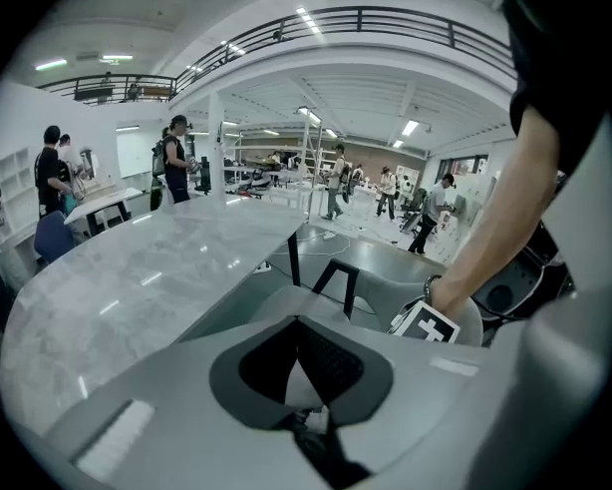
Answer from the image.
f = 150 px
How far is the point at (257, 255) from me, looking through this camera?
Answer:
Roughly 0.35 m.
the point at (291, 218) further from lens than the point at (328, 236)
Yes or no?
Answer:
No.
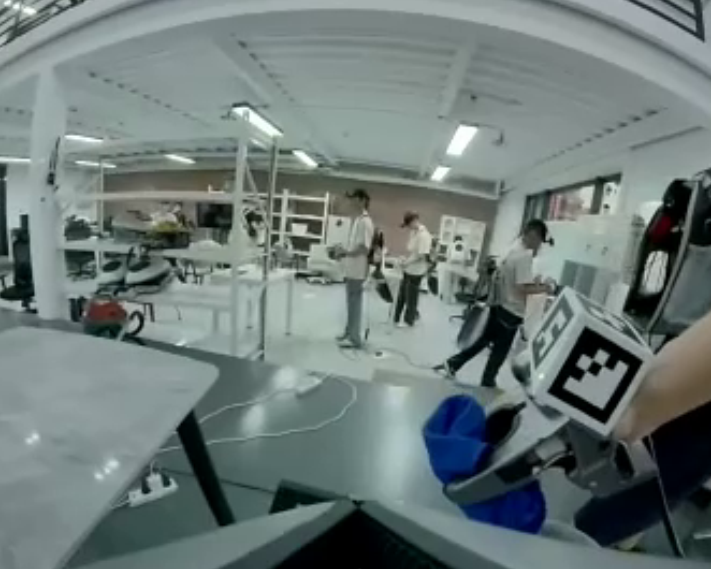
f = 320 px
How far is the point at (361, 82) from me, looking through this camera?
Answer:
Roughly 3.35 m.
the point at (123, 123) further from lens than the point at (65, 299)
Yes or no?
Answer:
Yes.
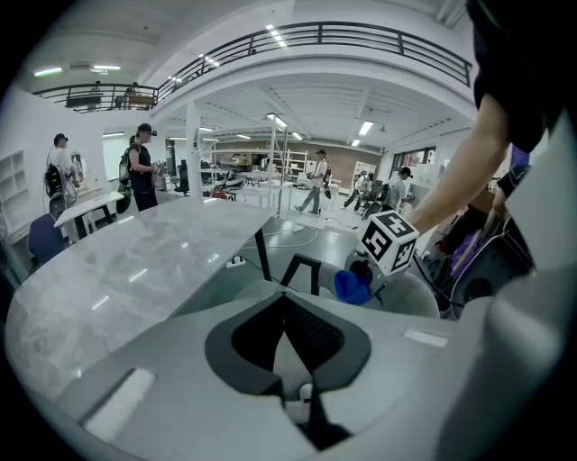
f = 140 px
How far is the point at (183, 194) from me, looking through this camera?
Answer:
Roughly 3.37 m.
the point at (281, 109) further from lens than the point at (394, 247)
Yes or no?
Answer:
Yes.
